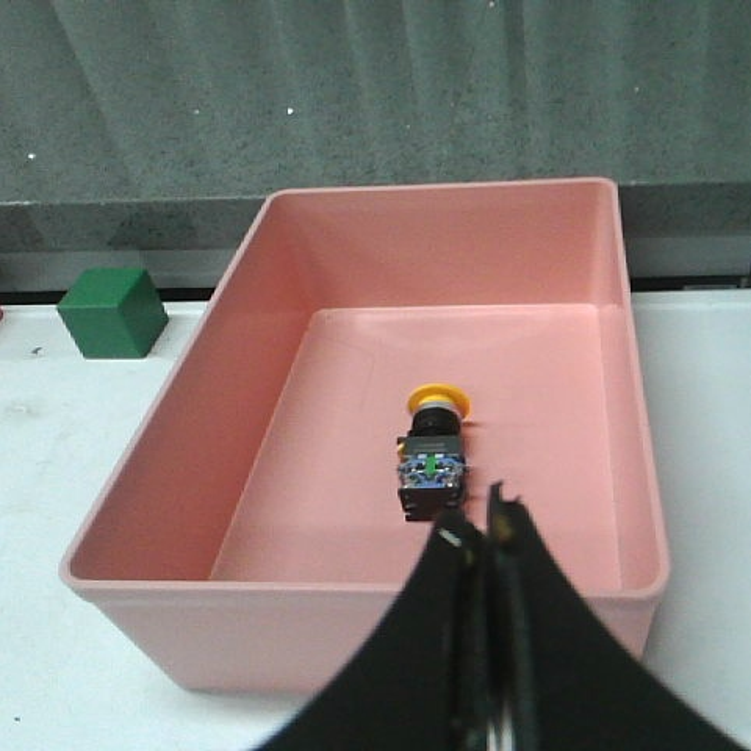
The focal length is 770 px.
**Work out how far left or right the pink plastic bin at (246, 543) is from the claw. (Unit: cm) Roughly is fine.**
Left 13cm

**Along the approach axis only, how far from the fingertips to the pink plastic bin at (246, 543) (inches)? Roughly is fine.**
11in

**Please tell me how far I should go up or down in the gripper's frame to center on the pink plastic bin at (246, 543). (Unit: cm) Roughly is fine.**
Down 18cm

